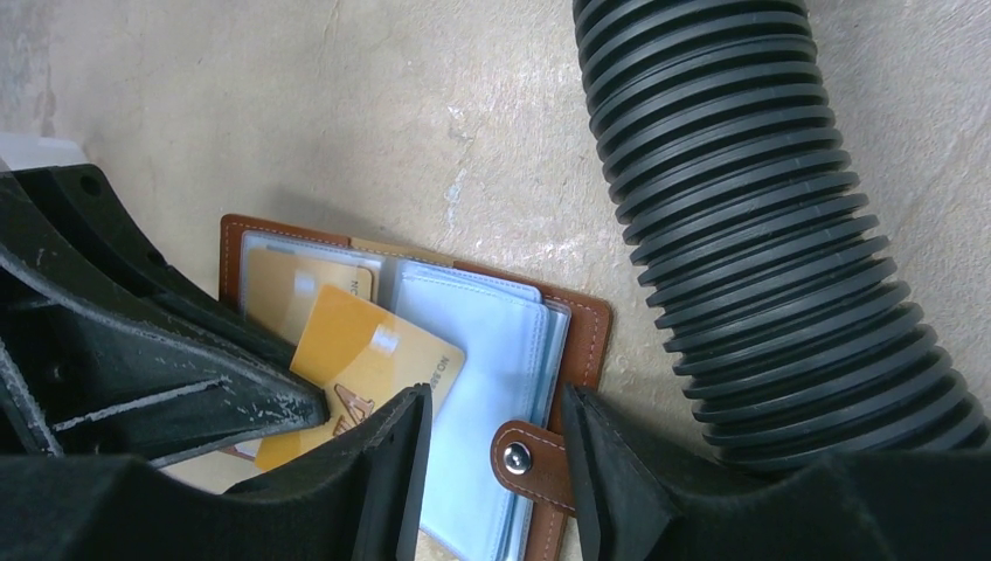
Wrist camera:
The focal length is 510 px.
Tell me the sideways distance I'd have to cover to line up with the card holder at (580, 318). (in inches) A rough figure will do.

right 1 in

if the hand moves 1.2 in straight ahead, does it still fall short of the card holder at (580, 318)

no

